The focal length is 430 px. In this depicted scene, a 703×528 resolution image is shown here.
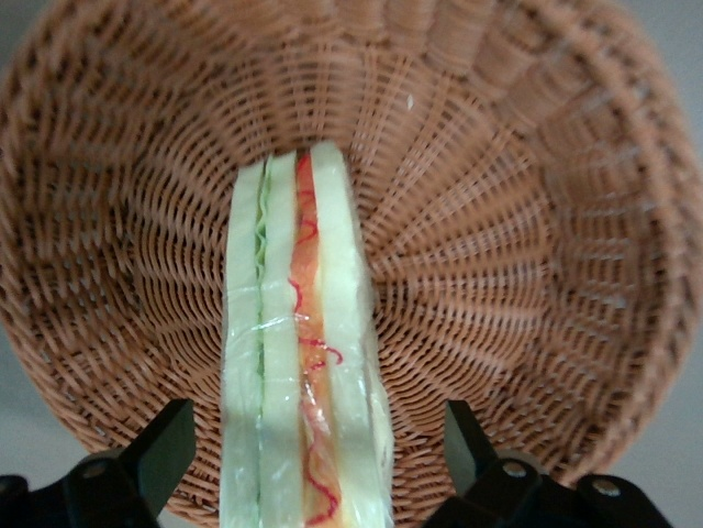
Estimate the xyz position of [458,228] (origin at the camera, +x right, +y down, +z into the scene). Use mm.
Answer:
(49, -20, 201)

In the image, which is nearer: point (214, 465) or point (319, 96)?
point (319, 96)

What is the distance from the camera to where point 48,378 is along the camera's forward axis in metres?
0.20

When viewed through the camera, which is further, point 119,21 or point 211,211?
point 211,211

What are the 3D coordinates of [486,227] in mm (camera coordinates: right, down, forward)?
(61, -20, 199)

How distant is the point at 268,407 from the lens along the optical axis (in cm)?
13.7

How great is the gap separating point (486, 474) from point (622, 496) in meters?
0.03

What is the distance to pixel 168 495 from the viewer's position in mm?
128

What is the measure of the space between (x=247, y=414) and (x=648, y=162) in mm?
159

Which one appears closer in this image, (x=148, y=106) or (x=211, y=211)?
(x=148, y=106)

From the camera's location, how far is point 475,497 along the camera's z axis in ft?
0.30

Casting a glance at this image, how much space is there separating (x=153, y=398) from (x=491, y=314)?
18.9 centimetres

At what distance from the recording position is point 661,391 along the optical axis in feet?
0.57

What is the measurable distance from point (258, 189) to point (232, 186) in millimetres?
37

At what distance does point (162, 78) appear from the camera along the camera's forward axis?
0.590 feet

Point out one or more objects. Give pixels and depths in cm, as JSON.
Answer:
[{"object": "basket", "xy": [527, 276], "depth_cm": 20.6}, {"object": "sandwich", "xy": [302, 363], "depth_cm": 14.1}]

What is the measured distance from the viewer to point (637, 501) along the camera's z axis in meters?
0.09

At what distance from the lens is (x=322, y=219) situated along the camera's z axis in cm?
16.0
